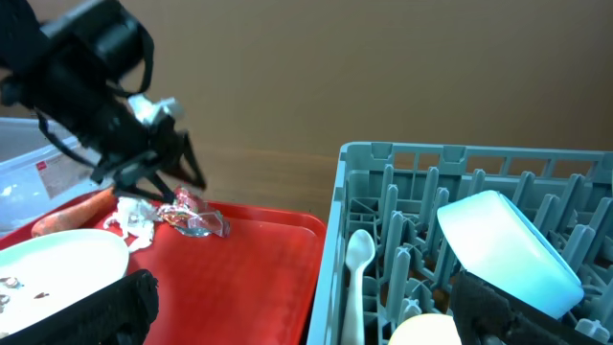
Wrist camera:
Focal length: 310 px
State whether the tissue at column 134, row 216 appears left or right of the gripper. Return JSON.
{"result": "left"}
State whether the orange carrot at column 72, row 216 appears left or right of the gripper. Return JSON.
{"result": "left"}
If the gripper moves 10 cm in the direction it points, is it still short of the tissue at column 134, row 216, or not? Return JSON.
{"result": true}
